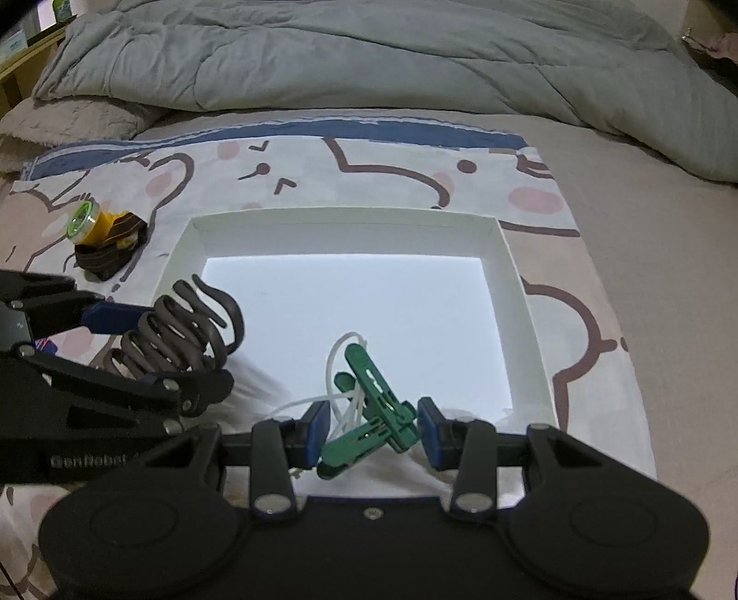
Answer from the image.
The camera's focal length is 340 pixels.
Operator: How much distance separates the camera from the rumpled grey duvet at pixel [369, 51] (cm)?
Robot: 45.1 cm
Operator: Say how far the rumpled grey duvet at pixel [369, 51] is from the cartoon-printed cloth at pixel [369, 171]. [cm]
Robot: 29.4 cm
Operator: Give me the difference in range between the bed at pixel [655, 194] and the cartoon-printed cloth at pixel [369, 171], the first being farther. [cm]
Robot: 5.6 cm
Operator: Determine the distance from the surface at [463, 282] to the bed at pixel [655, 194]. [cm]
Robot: 47.9 cm
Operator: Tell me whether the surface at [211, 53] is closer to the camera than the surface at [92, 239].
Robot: no
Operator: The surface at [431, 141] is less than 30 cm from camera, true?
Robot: no
